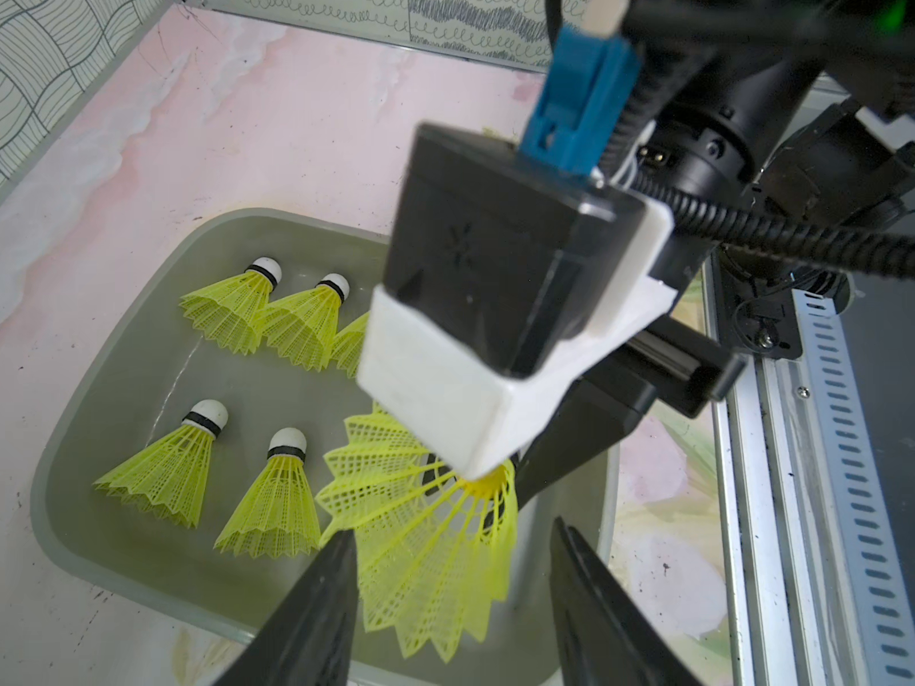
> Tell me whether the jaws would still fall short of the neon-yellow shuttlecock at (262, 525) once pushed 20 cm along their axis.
no
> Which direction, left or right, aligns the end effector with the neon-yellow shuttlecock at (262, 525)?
Going by the photo, left.
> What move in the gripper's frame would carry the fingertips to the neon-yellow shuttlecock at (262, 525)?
It's 11.5 cm to the left, 11.3 cm down and 9.6 cm forward.
